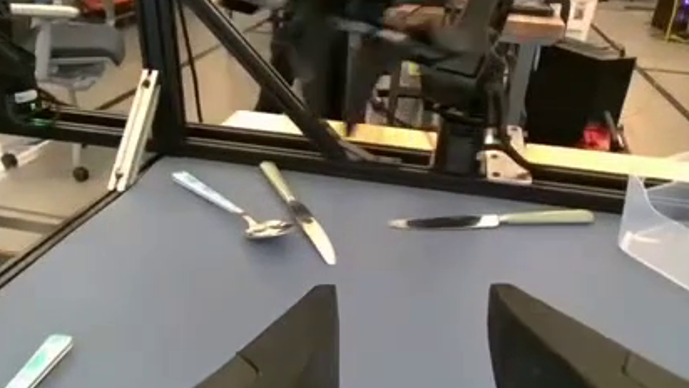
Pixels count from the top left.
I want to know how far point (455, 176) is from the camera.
Approx. 62.5 cm

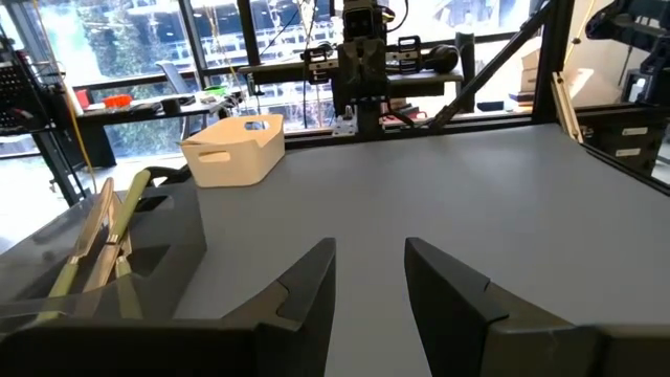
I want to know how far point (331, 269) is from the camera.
Approx. 8.5 cm

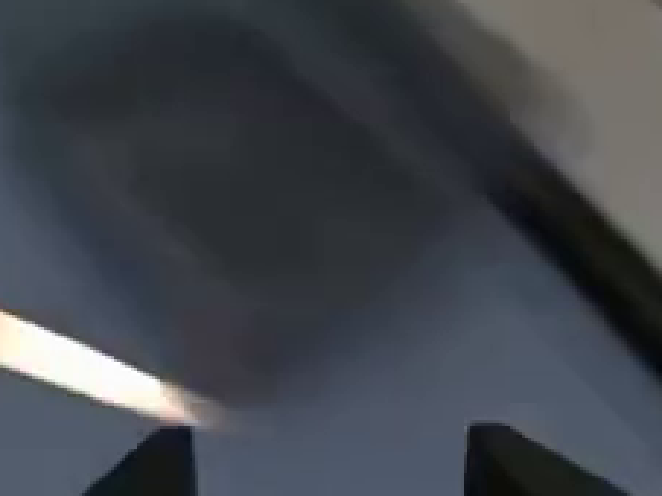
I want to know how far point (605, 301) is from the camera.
Approx. 36.6 cm

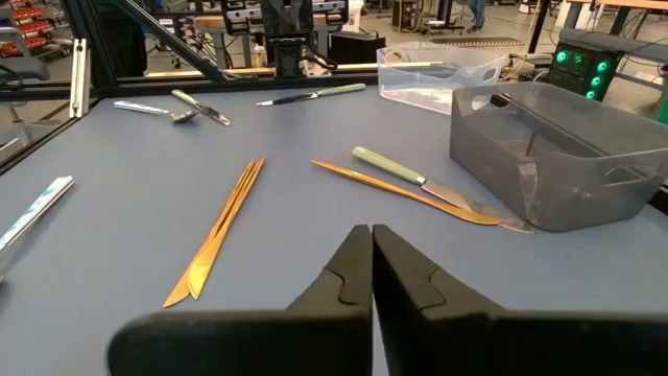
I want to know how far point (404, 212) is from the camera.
Approx. 34.0 cm

